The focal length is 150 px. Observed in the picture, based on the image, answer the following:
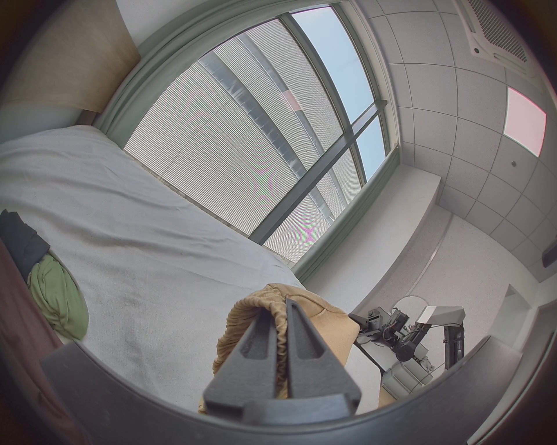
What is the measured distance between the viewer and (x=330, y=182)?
1688 mm

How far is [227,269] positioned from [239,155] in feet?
2.958

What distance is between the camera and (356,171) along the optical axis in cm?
193.5

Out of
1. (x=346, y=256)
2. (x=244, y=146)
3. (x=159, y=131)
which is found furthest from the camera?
(x=346, y=256)

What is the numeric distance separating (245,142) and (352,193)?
1658 millimetres

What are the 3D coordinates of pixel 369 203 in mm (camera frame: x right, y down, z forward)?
(1404, -295, 2096)

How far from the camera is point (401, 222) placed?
1.786 meters

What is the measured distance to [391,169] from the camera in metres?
2.105

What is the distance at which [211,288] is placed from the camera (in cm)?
44.1

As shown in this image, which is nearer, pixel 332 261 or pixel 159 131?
pixel 159 131

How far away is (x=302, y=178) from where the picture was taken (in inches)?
61.90

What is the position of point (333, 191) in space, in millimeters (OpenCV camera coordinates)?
(681, -381, 1778)

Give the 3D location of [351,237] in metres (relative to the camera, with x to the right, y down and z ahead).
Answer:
(1.103, 0.226, 2.111)

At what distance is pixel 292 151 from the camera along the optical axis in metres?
1.362

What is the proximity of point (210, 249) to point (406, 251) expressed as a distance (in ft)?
8.809

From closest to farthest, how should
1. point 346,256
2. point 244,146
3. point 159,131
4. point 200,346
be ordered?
point 200,346 < point 159,131 < point 244,146 < point 346,256

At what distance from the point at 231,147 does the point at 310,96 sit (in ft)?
2.998

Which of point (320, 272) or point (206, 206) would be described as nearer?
point (206, 206)

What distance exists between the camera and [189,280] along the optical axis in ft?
1.301

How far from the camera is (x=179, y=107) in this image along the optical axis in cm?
73.1

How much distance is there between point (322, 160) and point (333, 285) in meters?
1.628

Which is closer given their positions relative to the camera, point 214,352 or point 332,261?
point 214,352

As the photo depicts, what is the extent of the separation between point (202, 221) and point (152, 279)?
1.961 feet
